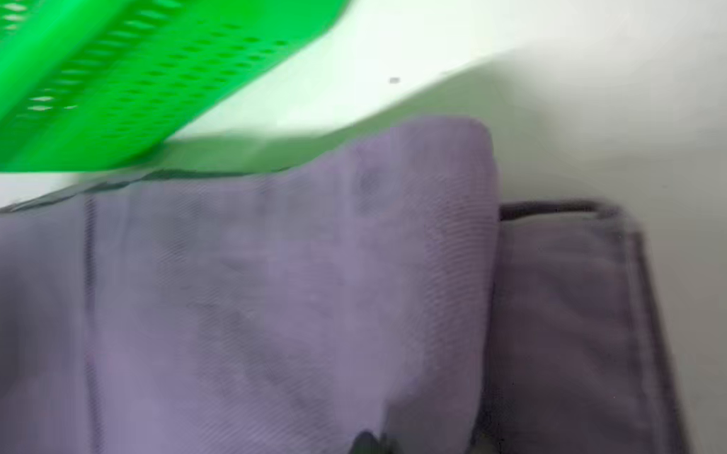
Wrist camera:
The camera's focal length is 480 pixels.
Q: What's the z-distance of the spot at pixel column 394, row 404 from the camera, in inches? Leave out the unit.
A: 3.9
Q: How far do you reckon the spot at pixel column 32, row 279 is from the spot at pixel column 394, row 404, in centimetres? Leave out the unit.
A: 21.1
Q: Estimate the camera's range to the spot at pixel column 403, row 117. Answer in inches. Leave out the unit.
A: 6.7
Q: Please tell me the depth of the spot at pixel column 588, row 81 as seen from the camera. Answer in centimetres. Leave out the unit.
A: 13.3
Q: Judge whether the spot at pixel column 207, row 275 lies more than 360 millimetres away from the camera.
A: No
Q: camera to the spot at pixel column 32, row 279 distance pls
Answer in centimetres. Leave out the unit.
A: 24.1
